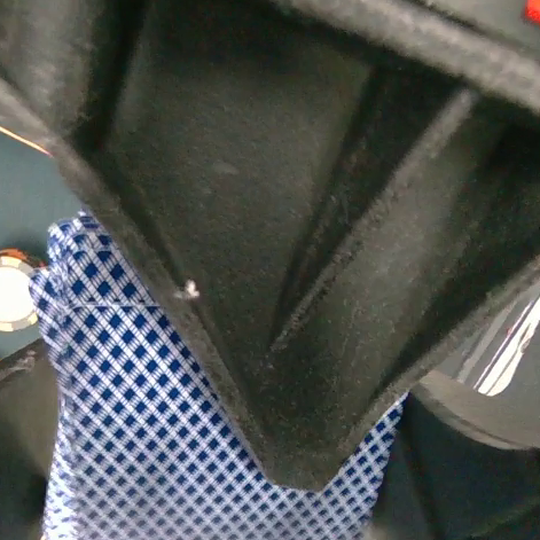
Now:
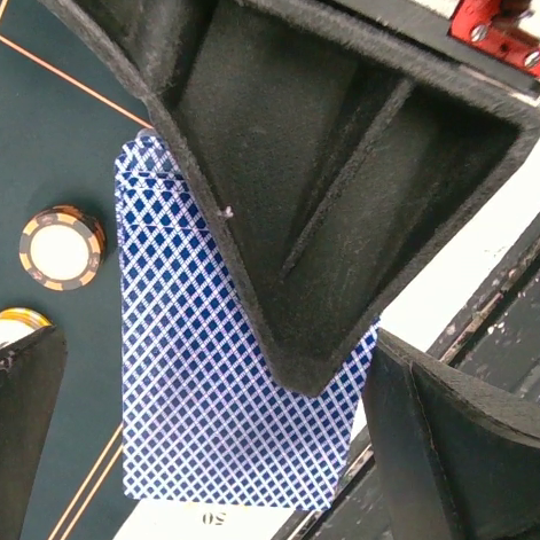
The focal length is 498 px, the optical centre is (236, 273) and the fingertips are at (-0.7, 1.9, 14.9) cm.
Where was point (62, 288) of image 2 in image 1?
[12, 328]
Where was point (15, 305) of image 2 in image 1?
out of view
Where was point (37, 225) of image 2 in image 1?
out of view
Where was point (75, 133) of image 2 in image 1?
[14, 180]
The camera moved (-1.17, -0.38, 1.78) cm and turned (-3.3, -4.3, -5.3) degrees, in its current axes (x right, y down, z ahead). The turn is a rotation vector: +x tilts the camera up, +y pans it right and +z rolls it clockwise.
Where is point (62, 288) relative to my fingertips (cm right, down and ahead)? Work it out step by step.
In image 1: (12, 328)
Lens distortion: small
With the camera's turn undone = (12, 328) rotated by (3.3, 4.3, 5.3) degrees = (54, 279)
Shift in y = 279 − 288 = -9 px, too small to triangulate
Depth ≈ 25.0 cm
Right of the camera = (x − centre x) × depth ÷ focal length = (62 − 236) × 25.0 ÷ 498 = -8.7 cm
Down from the camera = (y − centre y) × depth ÷ focal length = (288 − 273) × 25.0 ÷ 498 = 0.8 cm
Offset = (right, down, depth) − fingertips = (-8.7, 0.8, 25.0) − (-0.7, 1.9, 14.9) = (-8.0, -1.1, 10.1) cm
Between the fingers? no
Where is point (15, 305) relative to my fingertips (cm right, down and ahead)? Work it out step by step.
In image 1: out of view, so can't triangulate
Depth ≈ 27.8 cm
Right of the camera = (x − centre x) × depth ÷ focal length = (15 − 236) × 27.8 ÷ 498 = -12.3 cm
Down from the camera = (y − centre y) × depth ÷ focal length = (305 − 273) × 27.8 ÷ 498 = 1.8 cm
Offset = (right, down, depth) − fingertips = (-12.3, 1.8, 27.8) − (-0.7, 1.9, 14.9) = (-11.6, -0.1, 12.9) cm
Between the fingers? no
